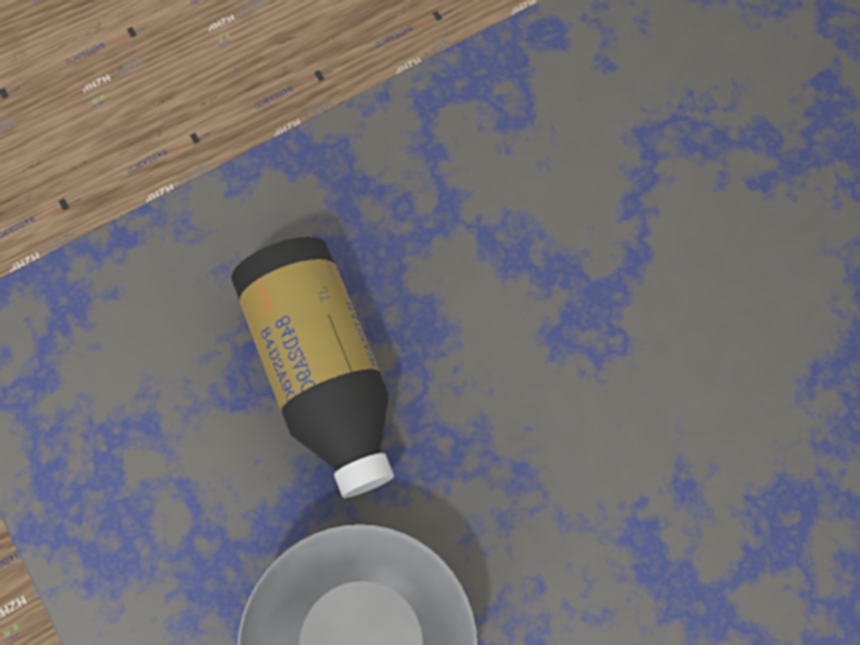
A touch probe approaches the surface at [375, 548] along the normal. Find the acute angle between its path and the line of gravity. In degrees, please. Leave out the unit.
56
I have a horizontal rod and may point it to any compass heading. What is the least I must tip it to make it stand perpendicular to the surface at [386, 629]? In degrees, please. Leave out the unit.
90
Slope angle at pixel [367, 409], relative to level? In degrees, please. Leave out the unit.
45
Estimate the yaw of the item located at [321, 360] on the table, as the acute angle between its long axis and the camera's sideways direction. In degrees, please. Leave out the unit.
67
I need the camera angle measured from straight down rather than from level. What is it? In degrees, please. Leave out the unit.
18
